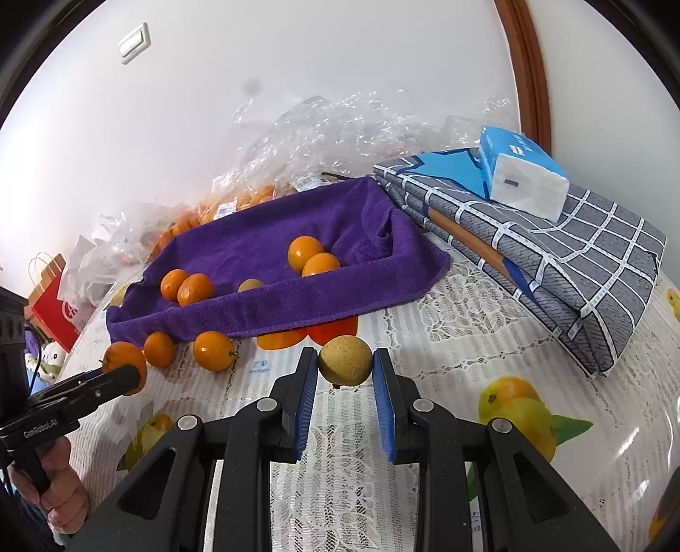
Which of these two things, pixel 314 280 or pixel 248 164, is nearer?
pixel 314 280

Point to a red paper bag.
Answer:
(55,310)

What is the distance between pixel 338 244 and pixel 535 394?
0.721 feet

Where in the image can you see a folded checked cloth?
(553, 254)

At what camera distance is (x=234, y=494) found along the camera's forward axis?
0.04 meters

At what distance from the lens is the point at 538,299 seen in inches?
5.45

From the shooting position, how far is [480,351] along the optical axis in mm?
146

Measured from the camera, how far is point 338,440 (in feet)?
0.41

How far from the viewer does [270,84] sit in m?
0.37

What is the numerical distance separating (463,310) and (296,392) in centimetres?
13.9

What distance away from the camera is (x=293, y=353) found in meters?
0.18

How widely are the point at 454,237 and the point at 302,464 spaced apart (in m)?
0.21

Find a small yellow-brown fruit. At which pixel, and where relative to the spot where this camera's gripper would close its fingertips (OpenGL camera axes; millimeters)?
(345, 355), offset (-1, 8, 19)

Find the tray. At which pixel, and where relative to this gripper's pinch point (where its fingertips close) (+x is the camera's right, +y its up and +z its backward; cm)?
[298, 305], offset (-3.5, 2.5, -5.9)

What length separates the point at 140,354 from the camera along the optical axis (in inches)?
5.84

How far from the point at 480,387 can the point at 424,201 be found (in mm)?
175

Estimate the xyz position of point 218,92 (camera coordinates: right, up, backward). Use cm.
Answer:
(-24.9, 38.7, -36.1)

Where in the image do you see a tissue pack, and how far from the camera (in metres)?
[523, 173], 0.194 metres

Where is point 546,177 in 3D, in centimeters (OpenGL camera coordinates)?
(19.8, 11.0, -18.3)

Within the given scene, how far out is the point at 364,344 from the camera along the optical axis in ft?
0.39

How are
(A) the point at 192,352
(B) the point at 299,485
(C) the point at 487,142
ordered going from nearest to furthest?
(B) the point at 299,485
(A) the point at 192,352
(C) the point at 487,142

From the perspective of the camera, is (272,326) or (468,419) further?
(272,326)
